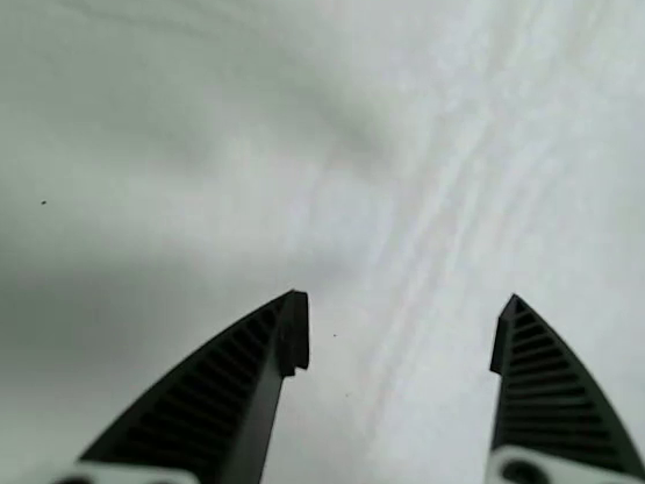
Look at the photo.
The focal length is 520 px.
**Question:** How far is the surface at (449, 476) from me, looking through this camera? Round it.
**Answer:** Around 8 inches.

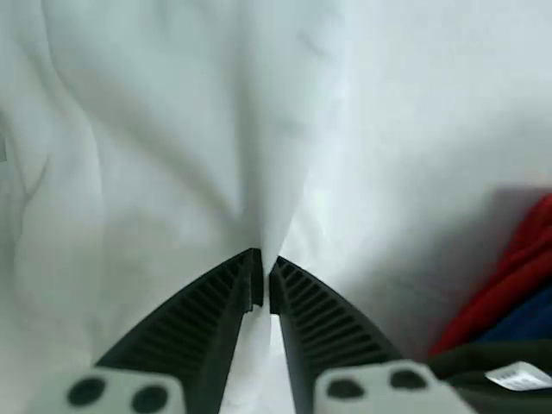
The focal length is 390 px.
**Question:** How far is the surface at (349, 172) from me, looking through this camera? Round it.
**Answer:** Around 7 inches.

